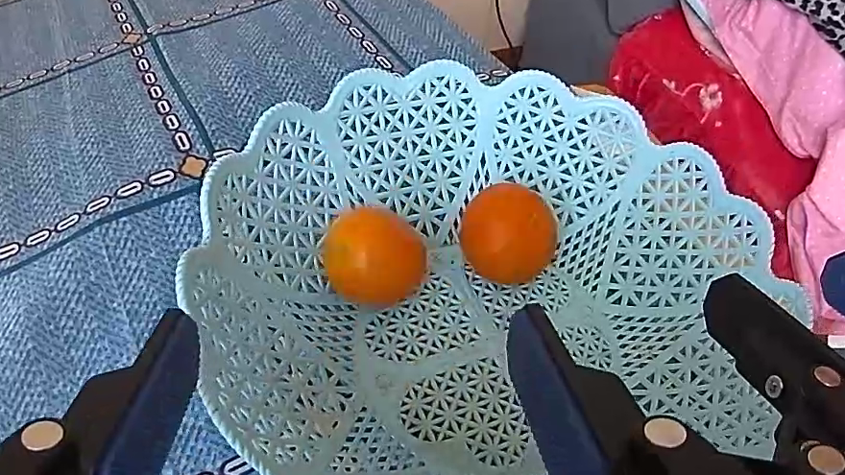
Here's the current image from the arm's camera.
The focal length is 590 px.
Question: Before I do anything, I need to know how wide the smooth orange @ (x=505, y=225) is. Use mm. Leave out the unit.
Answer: 40

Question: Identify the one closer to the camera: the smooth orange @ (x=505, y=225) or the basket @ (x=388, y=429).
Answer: basket

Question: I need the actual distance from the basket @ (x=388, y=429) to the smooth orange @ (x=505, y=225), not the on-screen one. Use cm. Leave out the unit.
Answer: 9.0

